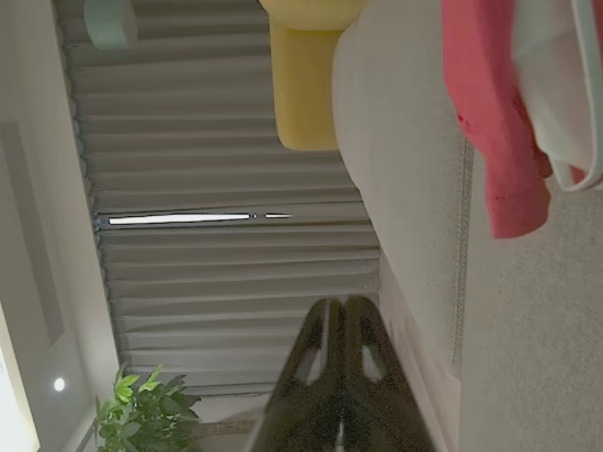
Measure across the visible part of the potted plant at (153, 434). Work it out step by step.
Real span ≈ 62.1 cm
Edge pixels: (96, 439), (195, 431)
Span in pixels = sqrt((195 - 96)^2 + (439 - 431)^2) = 99 px
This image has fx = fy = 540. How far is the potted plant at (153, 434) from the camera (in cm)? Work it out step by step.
Depth = focal length * real span / span in pixels = 540 * 62.1 / 99 = 338.7 cm
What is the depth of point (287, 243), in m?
3.925
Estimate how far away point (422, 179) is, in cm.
64.4
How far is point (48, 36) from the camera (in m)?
3.309
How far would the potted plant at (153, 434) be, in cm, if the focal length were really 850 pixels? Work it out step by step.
Depth = focal length * real span / span in pixels = 850 * 62.1 / 99 = 533.2 cm
